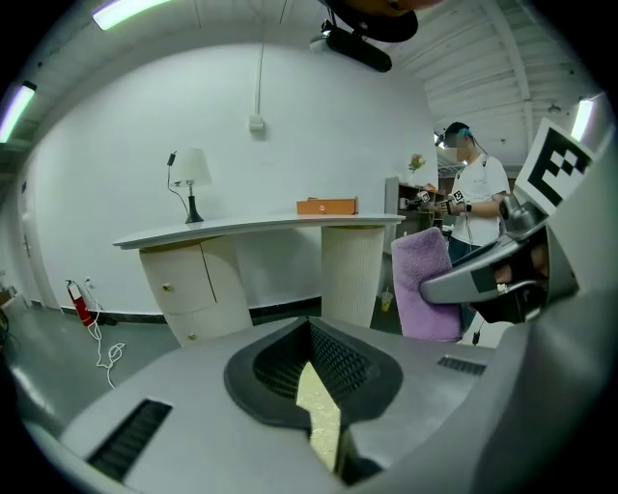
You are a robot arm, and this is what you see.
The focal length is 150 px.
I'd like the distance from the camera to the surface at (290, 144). The camera is 81.2 cm from the surface at (290, 144).
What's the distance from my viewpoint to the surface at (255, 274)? The surface at (255, 274) sits about 95.5 cm away.
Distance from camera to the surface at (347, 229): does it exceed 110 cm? Nope.
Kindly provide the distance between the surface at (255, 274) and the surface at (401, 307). It comes to 94.2 cm.
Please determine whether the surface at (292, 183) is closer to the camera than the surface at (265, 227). Nope.
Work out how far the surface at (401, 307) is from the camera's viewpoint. It's 14.0 cm away.
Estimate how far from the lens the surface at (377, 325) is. It's roughly 90.0 cm from the lens.
